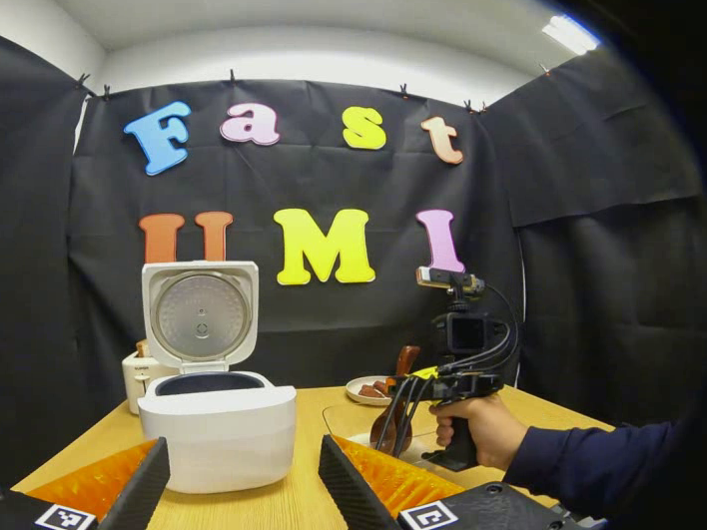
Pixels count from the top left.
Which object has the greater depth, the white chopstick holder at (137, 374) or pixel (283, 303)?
Pixel (283, 303) is further away.
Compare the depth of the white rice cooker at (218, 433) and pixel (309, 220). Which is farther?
pixel (309, 220)
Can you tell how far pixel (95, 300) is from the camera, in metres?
It's roughly 0.744m from the lens.
